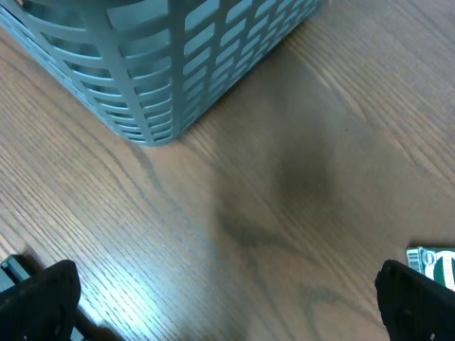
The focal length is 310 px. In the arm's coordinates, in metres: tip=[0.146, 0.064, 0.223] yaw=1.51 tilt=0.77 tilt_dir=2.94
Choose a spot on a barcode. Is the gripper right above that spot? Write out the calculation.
Barcode: at (411, 252)
Going straight down, the gripper lands at: (194, 271)
Error right in the image: about 0.239 m
Error up in the image: about 0.022 m
Image right, in the arm's axes = (cos(yaw), sin(yaw)) = (cos(1.51), sin(1.51)) = (0.061, 0.998)
Image up, in the arm's axes = (-sin(yaw), cos(yaw)) = (-0.998, 0.061)
Move = error right * image right + error up * image up = 0.239 * (0.061, 0.998) + 0.022 * (-0.998, 0.061) = (-0.007, 0.240) m
Target = tip + move = (0.146, 0.064) + (-0.007, 0.240) = (0.139, 0.304) m
Distance to move = sqrt((-0.007)^2 + 0.240^2) = 0.240 m
Lined up (within 0.02 m)? 0.240 >= 0.02, so no
